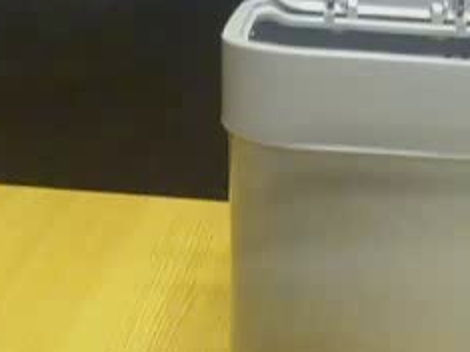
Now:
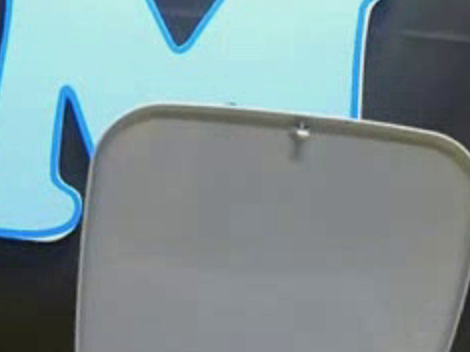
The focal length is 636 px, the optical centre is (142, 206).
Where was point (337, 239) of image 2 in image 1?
out of view
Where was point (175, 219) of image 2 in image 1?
out of view
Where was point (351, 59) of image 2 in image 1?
out of view
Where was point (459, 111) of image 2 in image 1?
out of view
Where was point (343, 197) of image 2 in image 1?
out of view
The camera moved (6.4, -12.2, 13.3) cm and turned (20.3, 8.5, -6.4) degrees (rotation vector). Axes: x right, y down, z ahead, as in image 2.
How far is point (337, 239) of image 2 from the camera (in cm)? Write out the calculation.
Match in image 1: out of view, so can't triangulate
Depth by eye ≈ 27.4 cm
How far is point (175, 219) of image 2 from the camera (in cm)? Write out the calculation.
Match in image 1: out of view, so can't triangulate
Depth by eye ≈ 28.2 cm
